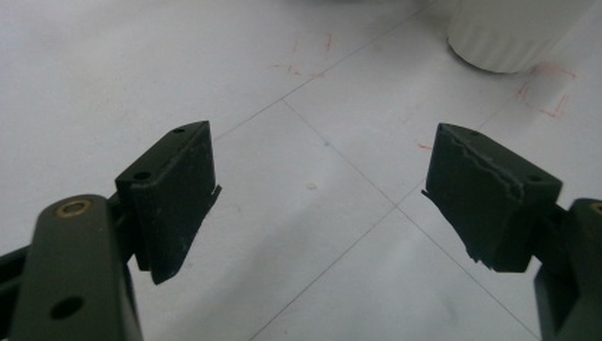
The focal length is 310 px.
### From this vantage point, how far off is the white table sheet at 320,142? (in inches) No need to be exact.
around 7 inches

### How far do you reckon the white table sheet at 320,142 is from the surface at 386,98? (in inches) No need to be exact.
around 2 inches

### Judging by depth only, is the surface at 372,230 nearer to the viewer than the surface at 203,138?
no

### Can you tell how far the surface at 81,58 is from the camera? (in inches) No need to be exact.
around 8 inches

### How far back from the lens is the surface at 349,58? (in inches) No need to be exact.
around 8 inches

